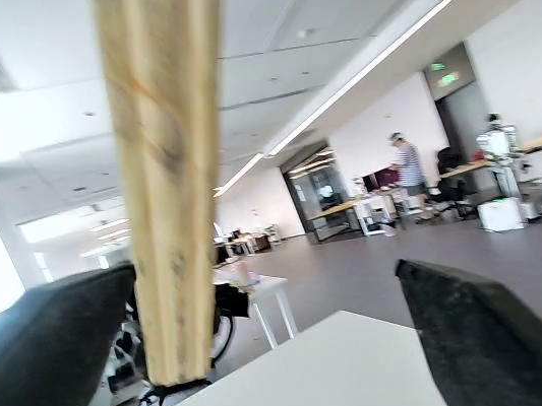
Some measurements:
The depth of the spot at pixel [114, 41] is 8.1 centimetres.
The distance between the camera and the spot at pixel [197, 16] comes out to 8.2 centimetres.
In the real scene, the spot at pixel [185, 261] and the spot at pixel [117, 4] are separated by 7.4 centimetres, point to point.
From the lens, the spot at pixel [185, 261] is about 10.9 centimetres away.
